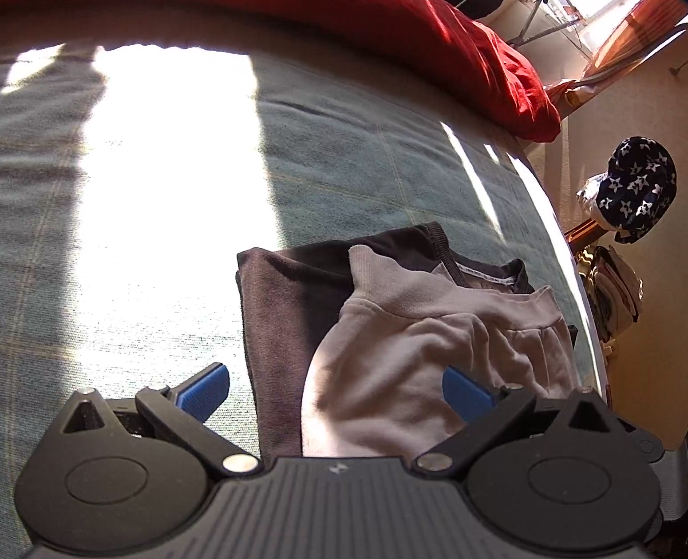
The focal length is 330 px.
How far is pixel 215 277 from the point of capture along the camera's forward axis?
194 millimetres

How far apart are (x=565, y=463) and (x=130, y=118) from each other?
1.037 ft

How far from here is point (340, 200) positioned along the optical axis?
0.913ft

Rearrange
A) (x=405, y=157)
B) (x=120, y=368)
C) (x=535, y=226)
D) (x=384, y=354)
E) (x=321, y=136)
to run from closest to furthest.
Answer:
1. (x=120, y=368)
2. (x=384, y=354)
3. (x=321, y=136)
4. (x=405, y=157)
5. (x=535, y=226)

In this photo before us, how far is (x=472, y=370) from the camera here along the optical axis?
0.235 meters

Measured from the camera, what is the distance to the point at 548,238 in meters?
0.552

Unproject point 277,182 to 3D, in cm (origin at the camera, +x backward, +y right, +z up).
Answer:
(-25.0, -5.2, 7.7)

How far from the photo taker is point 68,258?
14.5cm

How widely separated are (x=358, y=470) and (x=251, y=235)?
0.188m

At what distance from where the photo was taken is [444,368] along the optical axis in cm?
21.5

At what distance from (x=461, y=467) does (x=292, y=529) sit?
3.6 centimetres

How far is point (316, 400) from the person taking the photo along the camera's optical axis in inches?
6.72

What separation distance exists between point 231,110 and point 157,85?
0.261ft

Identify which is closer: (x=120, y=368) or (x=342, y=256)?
(x=120, y=368)

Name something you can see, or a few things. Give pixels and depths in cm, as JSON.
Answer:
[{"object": "dark shirt", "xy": [288, 308], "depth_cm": 19.4}]

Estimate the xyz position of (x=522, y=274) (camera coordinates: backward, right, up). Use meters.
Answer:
(-0.360, 0.216, 0.008)

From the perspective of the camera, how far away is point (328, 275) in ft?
0.725

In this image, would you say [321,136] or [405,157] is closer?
[321,136]
